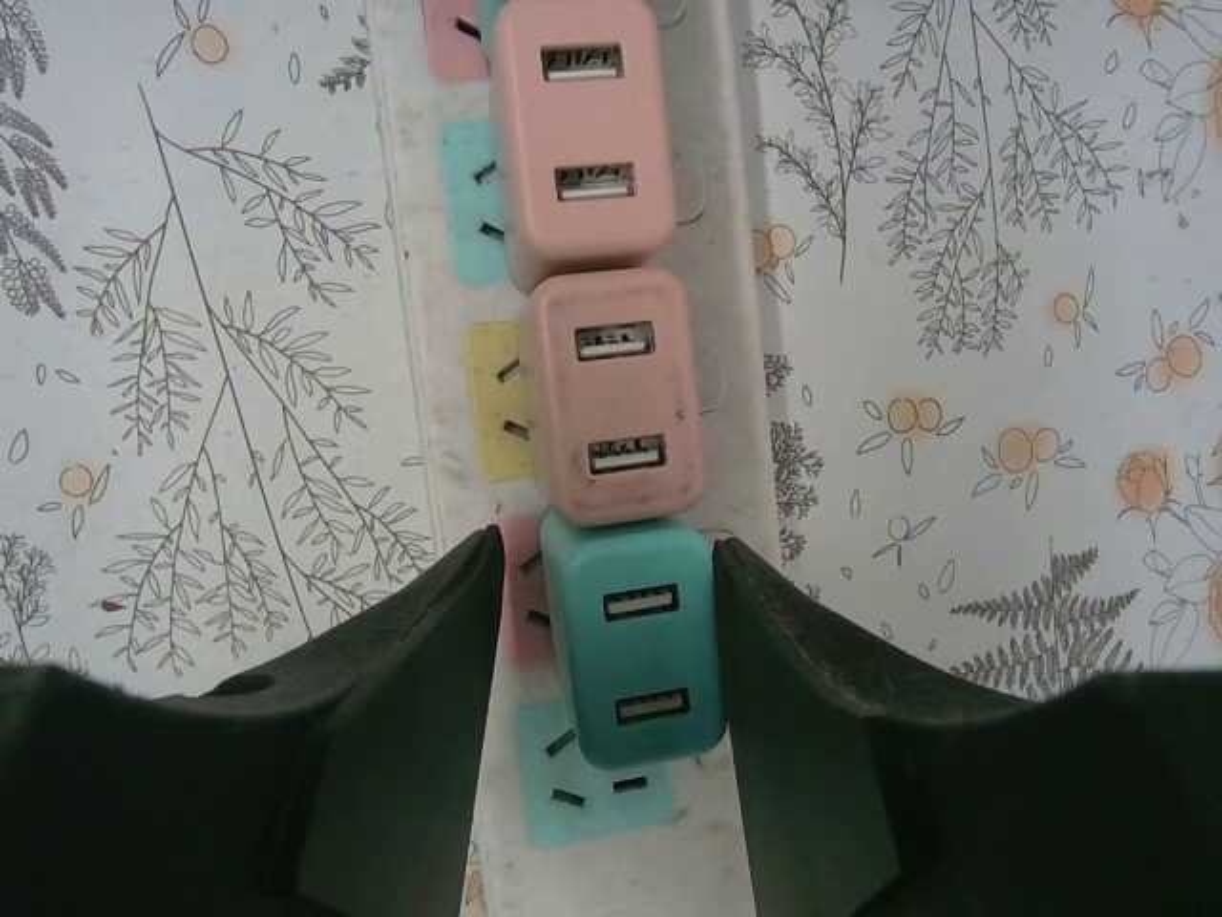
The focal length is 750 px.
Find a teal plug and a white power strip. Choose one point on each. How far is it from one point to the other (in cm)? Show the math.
Teal plug: at (631, 587), depth ≈ 12.1 cm
White power strip: at (680, 868), depth ≈ 17.5 cm
Offset in the image plane ≈ 7.7 cm
Depth offset = 17.5 - 12.1 = 5.4 cm
Distance = √(offset in the image plane² + depth offset²) = √(7.7² + 5.4²) = 9.4 cm
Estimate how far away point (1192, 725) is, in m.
0.033
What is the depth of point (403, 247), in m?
0.156
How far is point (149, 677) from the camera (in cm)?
18.2
